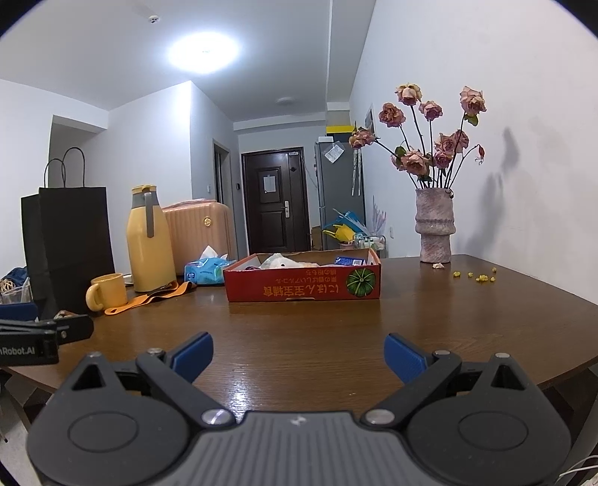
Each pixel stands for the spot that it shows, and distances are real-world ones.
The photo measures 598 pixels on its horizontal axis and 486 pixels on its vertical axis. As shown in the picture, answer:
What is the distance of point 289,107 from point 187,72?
198.4cm

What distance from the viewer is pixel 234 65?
249.5 cm

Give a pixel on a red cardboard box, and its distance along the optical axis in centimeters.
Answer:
[303,284], 55.3 centimeters

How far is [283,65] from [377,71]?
4.643 ft

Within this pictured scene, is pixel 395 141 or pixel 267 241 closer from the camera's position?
pixel 395 141

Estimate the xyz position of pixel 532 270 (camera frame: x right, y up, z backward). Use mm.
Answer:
(633, -1, -562)

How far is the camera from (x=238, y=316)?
50.6 centimetres

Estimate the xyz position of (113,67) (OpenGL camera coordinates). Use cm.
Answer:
(-195.0, 211.6, -179.8)

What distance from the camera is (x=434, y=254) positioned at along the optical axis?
80.7 centimetres

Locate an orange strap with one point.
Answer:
(150, 296)

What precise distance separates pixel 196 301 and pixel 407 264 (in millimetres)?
628

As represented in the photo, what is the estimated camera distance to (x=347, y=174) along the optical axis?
3.237 metres

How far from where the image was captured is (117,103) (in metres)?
2.617

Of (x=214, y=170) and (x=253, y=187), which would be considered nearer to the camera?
(x=214, y=170)

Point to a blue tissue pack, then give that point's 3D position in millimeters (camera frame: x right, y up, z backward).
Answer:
(204, 270), at (-266, 0, -742)

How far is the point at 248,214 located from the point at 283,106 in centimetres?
210.0

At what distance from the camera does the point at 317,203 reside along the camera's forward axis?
5.015m

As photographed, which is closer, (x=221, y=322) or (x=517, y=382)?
(x=517, y=382)

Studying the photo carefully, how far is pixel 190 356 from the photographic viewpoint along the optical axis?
0.106m

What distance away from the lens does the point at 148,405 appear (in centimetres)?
5.4
